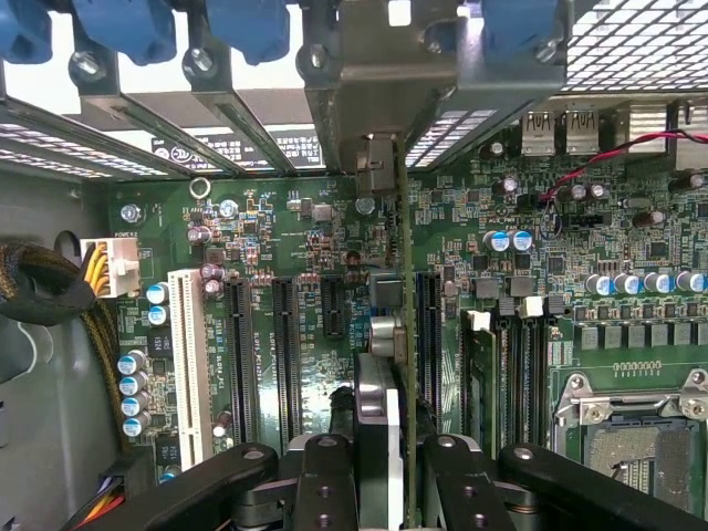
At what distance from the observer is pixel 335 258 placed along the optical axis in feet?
0.62

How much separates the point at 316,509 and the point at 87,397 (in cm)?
14.2

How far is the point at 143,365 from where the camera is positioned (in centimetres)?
18.8

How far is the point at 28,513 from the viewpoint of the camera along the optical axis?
145mm

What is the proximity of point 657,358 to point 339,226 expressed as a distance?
0.15 meters

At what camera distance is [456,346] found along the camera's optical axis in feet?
0.63

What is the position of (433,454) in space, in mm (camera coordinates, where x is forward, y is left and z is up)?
(99, -18, -42)

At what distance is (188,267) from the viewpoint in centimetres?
18.7

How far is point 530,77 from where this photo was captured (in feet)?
0.26

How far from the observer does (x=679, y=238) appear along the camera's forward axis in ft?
0.62

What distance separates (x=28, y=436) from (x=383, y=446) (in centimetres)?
12.5

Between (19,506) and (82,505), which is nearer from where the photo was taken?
(19,506)

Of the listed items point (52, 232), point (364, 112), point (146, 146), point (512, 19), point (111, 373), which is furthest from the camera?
point (111, 373)

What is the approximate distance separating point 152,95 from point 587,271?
0.18 m

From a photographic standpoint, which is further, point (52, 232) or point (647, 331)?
point (647, 331)

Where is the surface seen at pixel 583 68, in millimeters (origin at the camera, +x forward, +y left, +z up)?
(126, -68, 59)

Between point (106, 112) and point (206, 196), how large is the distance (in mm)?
95

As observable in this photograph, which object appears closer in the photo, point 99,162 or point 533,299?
point 99,162

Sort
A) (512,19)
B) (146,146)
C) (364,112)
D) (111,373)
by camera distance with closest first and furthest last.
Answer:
(512,19) < (364,112) < (146,146) < (111,373)

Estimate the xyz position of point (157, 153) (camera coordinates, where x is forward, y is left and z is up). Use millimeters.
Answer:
(133, 60, 36)

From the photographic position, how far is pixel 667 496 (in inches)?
7.78

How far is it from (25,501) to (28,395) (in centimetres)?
3.5

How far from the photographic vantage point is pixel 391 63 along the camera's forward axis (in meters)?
0.08
